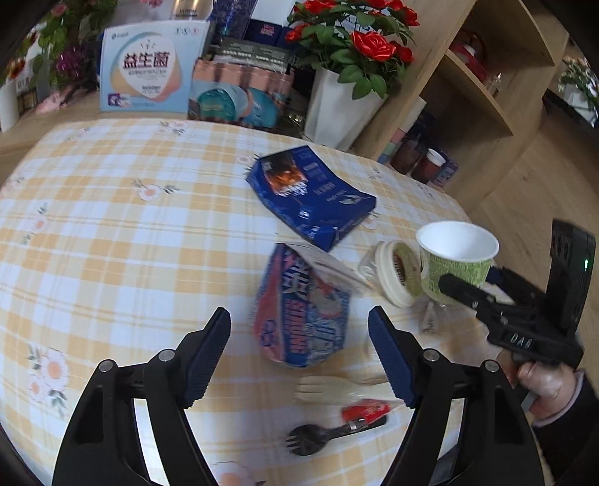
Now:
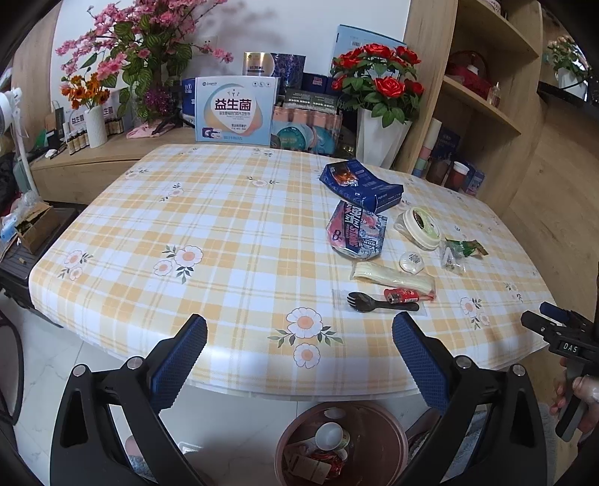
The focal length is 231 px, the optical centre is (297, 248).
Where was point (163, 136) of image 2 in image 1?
[70, 107]
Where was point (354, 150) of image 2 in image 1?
[303, 120]
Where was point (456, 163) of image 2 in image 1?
[430, 151]
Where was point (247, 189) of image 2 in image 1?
[128, 209]
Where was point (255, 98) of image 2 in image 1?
[175, 50]
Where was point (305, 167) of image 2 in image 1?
[227, 153]
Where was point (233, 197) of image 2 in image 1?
[104, 232]
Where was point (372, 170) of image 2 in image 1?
[327, 158]
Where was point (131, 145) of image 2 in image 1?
[37, 124]
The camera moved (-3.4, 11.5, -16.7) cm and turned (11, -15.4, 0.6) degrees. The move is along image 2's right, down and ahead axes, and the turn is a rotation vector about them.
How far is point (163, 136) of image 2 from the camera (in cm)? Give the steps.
Same point in image 1: (70, 107)
Lens distortion: too large to triangulate
Estimated depth ≈ 72.7 cm
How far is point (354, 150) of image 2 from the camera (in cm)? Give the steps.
Same point in image 1: (303, 120)
Lens distortion: too large to triangulate
Estimated depth ≈ 75.7 cm
